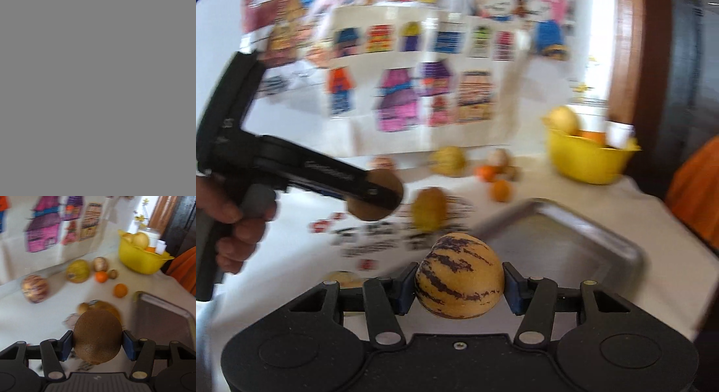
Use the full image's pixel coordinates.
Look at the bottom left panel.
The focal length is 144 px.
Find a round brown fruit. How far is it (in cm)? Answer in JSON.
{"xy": [97, 337], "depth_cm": 12.6}
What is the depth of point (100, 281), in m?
0.367
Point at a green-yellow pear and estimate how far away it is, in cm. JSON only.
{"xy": [78, 271], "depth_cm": 30.5}
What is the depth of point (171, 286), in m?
0.512
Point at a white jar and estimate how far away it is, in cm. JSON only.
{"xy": [151, 234], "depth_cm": 41.2}
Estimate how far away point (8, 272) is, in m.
0.200
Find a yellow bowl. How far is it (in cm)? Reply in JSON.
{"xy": [142, 261], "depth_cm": 43.8}
